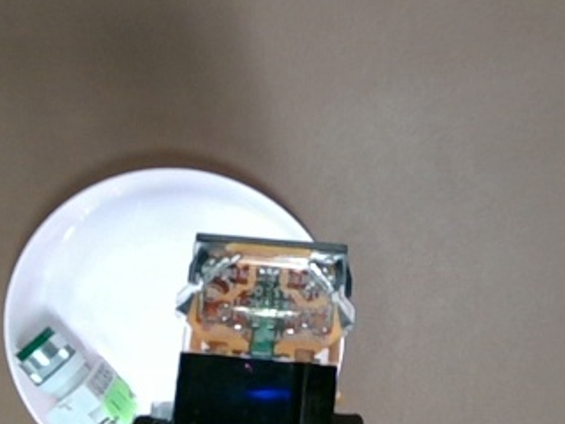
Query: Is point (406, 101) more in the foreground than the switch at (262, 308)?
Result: no
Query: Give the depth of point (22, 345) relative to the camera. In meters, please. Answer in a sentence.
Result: The depth of point (22, 345) is 0.372 meters.
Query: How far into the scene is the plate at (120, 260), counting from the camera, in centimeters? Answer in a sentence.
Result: The plate at (120, 260) is at a depth of 38.1 centimeters.
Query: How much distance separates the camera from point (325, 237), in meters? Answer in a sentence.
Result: Point (325, 237) appears at a camera distance of 0.382 meters.
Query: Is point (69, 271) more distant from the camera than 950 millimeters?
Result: no
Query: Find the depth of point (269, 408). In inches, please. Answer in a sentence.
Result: The camera is separated from point (269, 408) by 5.7 inches.
